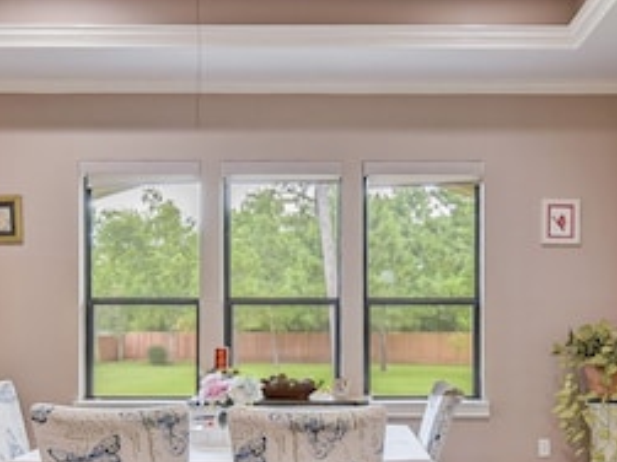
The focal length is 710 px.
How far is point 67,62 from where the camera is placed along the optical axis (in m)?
4.84

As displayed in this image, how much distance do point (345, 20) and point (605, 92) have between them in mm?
1954

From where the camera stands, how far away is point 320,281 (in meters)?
5.05

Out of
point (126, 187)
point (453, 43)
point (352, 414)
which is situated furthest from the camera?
point (126, 187)

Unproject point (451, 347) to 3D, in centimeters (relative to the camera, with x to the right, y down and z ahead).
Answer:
(103, 85, 495)

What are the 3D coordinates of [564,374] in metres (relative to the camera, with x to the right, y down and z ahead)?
(1.78, 1.01, 4.76)

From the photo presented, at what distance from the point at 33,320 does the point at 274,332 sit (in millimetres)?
1669

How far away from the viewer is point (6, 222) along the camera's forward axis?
5.11 metres

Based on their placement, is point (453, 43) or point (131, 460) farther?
point (453, 43)

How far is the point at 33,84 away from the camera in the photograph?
5194mm

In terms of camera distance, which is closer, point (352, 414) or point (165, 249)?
point (352, 414)

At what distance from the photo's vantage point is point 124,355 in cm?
509

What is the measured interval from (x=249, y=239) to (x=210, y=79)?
1123mm

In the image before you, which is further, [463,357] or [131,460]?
[463,357]

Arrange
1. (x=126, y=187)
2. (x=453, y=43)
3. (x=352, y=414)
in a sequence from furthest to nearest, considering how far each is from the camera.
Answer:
(x=126, y=187) > (x=453, y=43) > (x=352, y=414)

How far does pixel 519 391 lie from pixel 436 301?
861 mm

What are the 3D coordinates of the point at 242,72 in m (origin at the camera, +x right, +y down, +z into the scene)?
(-0.43, -1.03, 4.93)

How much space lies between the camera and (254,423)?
7.06ft

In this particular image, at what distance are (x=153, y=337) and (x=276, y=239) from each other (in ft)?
3.69

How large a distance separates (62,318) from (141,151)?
1.29m

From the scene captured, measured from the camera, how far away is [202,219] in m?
5.08

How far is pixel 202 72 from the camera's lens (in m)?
4.95

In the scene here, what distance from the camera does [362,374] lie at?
4.94 metres
